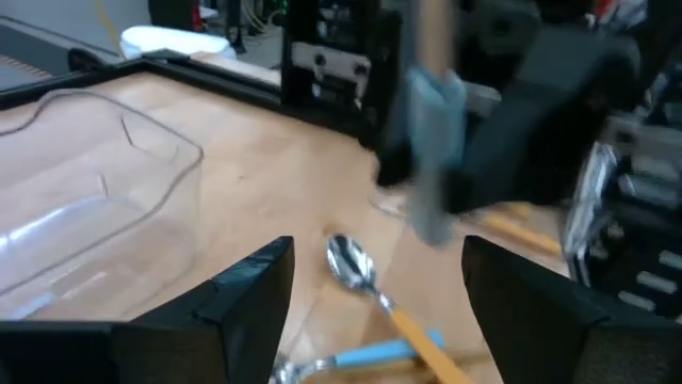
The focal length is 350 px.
> How would you describe where the orange handle at (434, 358) is, relative to the fingers, on all three gripper axes (millimetres)? A rough figure will do. Don't use digits.
Right fifty-six millimetres, down one hundred forty-three millimetres, forward one hundred millimetres.
